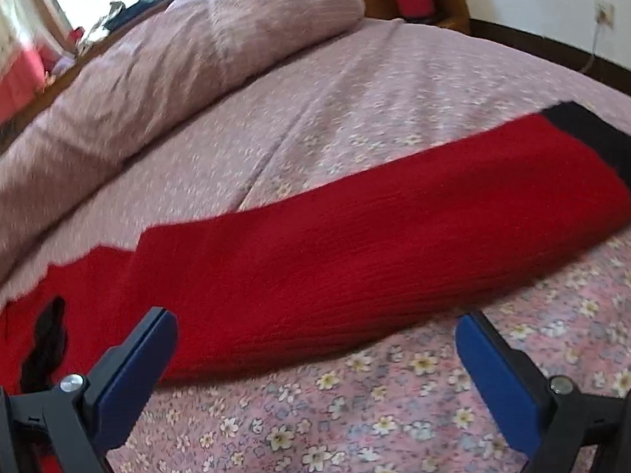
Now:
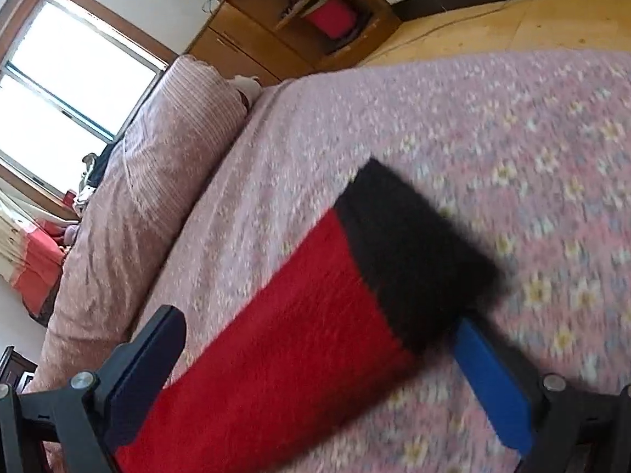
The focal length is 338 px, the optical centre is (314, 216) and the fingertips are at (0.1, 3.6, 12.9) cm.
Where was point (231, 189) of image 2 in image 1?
[363, 64]
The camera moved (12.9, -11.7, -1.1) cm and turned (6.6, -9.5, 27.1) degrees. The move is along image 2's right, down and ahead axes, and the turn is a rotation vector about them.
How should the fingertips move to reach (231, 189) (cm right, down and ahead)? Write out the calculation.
In image 1: (363, 64)
Lens distortion: large, but it has little effect on this depth
With the camera's turn undone = (363, 64) rotated by (-6.6, 9.5, -27.1) degrees = (351, 87)
Disparity in x = 351 - 231 = 120 px
Pixels from centre = 351 - 314 = 37 px
Depth = (focal length * move right - pixels from centre * move ahead) / disparity = (338 * 12.9 - 37 * (-1.1)) / 120 = (4360.2 - (-40.7)) / 120 = 4400.9 / 120 = 36.7 cm
Right of the camera: about -9.3 cm
Down from the camera: about -3.1 cm
Offset = (right, down, depth) - fingertips = (-9.3, -3.1, 36.7) - (0.1, 3.6, 12.9) = (-9.4, -6.7, 23.8) cm
Between the fingers? no
